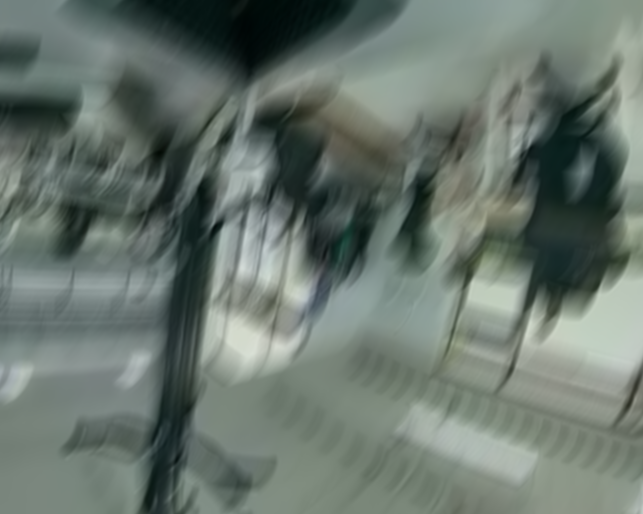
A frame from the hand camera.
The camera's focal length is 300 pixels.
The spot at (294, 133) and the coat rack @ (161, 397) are 1.64 m apart.
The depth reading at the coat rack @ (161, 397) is 0.33 m.
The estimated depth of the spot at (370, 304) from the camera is 4.36 m.
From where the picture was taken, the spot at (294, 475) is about 2.06 m away.
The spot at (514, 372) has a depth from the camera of 3.69 m.
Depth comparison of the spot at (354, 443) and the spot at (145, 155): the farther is the spot at (354, 443).
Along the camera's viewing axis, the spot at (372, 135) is 2.77 m out.
